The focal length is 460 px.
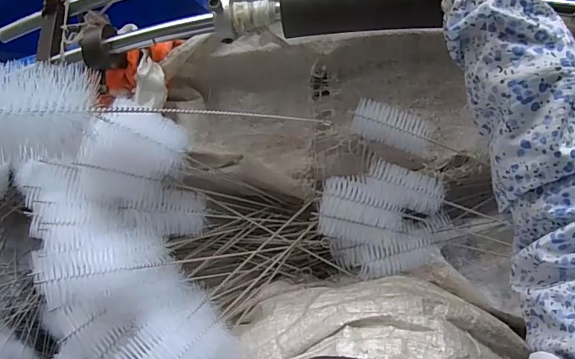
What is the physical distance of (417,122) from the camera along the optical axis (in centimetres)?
42.7

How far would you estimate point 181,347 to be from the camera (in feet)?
1.064

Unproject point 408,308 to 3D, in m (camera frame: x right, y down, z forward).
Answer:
(0.098, 0.105, 0.354)

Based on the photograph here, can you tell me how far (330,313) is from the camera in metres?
0.361

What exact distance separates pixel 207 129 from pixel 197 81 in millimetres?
49

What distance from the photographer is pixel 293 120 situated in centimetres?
43.8

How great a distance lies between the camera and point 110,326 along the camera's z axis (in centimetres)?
34.3

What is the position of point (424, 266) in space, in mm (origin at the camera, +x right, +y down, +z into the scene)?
(127, 80, 405)

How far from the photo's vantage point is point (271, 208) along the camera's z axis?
17.90 inches

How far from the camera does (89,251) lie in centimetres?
35.2

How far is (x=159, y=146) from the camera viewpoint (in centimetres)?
33.6

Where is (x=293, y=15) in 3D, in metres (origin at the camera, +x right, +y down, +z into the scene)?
(0.001, -0.116, 0.309)

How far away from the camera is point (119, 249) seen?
0.354m
